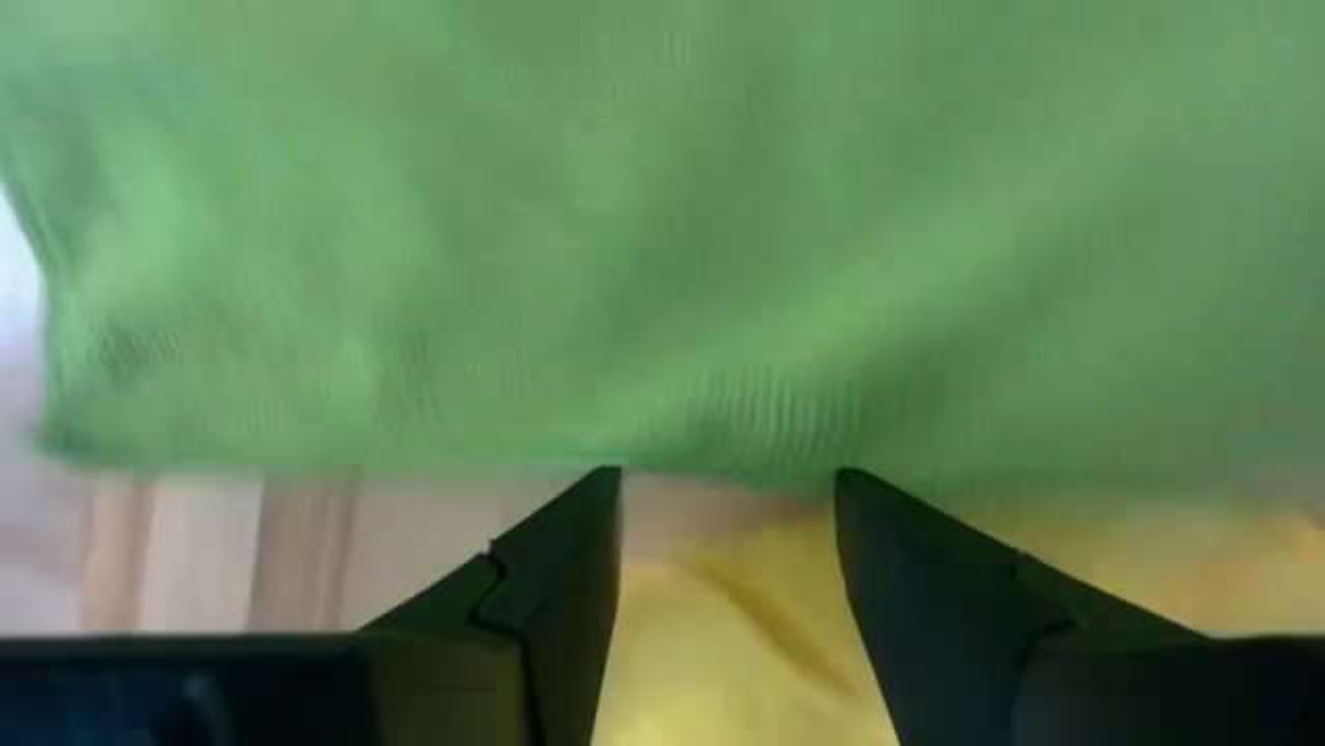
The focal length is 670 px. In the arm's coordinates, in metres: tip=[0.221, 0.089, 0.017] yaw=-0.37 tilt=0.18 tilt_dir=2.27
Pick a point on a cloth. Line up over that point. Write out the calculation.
Cloth: at (779, 239)
Going straight down, the gripper lands at: (735, 466)
Gap right in the image ≈ 0.006 m
Gap up in the image ≈ 0.040 m
Image right, in the arm's axes = (cos(yaw), sin(yaw)) = (cos(-0.37), sin(-0.37)) = (0.932, -0.362)
Image up, in the arm's axes = (-sin(yaw), cos(yaw)) = (0.362, 0.932)
Move = gap right · image right + gap up · image up = 0.006 · (0.932, -0.362) + 0.040 · (0.362, 0.932) = (0.020, 0.035) m
Target = tip + move = (0.221, 0.089) + (0.020, 0.035) = (0.241, 0.124) m
Length of the move = √(0.020² + 0.035²) = 0.040 m
Already lined up (within 0.02 m)? 0.040 ≥ 0.02, so no
